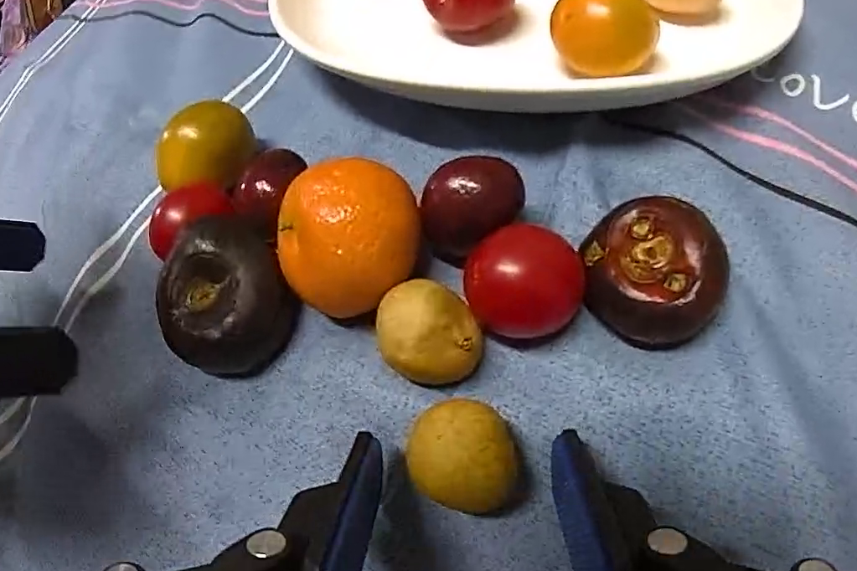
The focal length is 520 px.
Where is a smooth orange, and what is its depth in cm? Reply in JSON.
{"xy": [348, 234], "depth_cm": 12.5}
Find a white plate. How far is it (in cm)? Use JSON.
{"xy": [380, 38], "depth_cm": 20.6}
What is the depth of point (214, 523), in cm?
12.5
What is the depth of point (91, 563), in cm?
12.0
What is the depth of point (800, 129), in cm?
16.0
